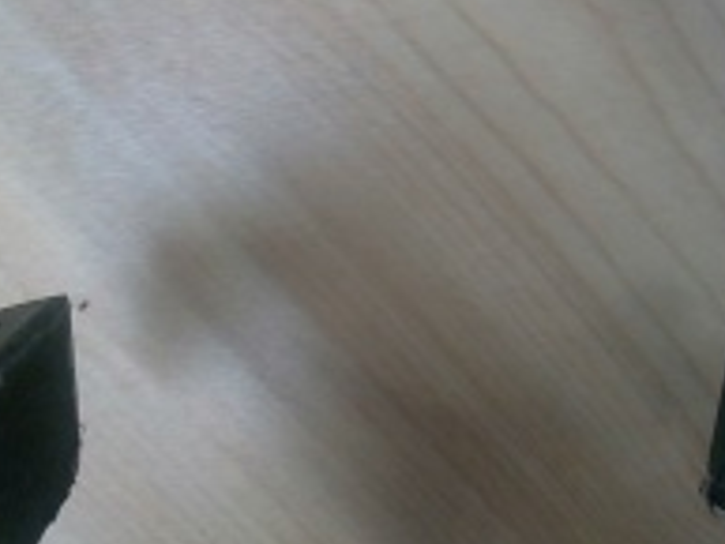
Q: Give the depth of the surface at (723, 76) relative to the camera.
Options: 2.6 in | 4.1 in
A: 4.1 in
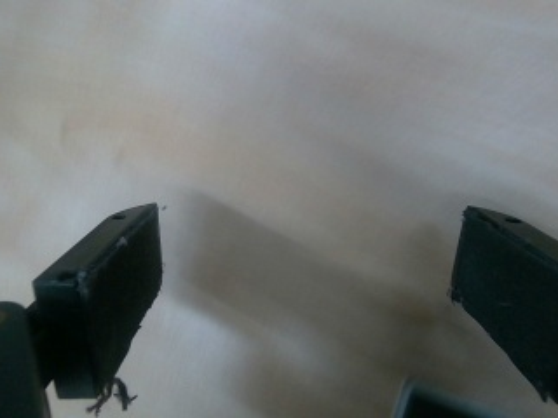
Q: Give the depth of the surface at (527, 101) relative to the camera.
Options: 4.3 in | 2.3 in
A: 4.3 in
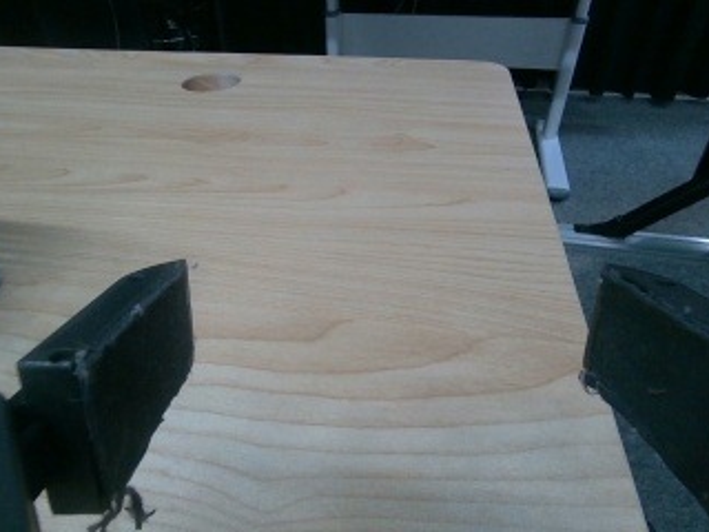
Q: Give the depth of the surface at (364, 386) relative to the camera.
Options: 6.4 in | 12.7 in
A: 6.4 in
